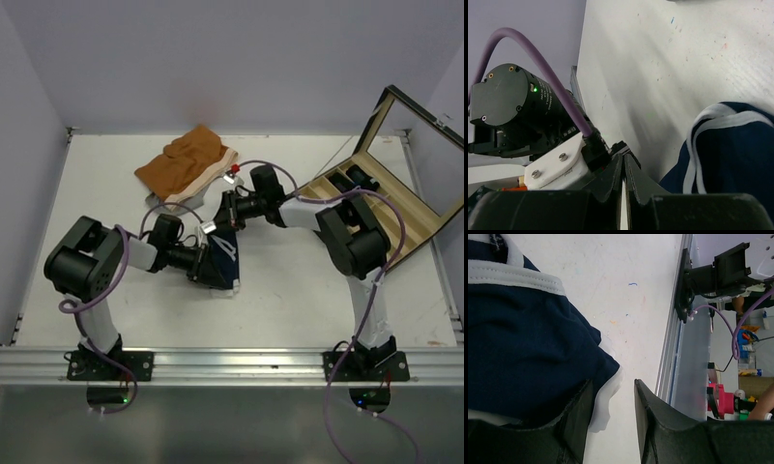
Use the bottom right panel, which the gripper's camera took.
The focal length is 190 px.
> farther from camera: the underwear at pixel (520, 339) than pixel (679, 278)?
no
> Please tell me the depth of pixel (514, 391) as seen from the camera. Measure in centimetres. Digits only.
9.1
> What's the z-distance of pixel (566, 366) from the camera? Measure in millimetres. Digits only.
115
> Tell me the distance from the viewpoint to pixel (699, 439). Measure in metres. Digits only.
0.036
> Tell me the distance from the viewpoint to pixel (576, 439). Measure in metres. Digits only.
0.091
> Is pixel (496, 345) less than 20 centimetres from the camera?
yes
